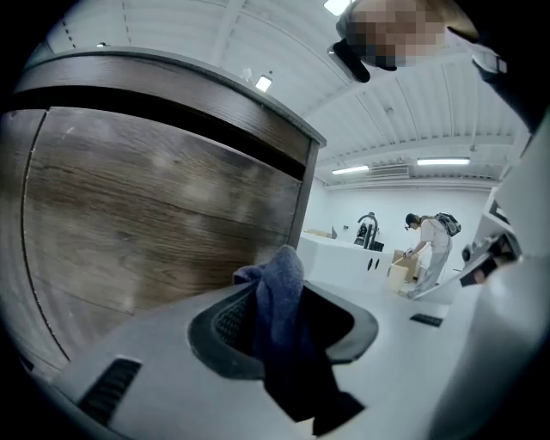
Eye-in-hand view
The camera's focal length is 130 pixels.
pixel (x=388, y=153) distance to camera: 225.0 cm
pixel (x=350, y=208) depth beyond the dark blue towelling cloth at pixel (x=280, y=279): 435.4 cm
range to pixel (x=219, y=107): 10.4 cm
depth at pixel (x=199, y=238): 11.6 cm
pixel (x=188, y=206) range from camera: 10.8 cm
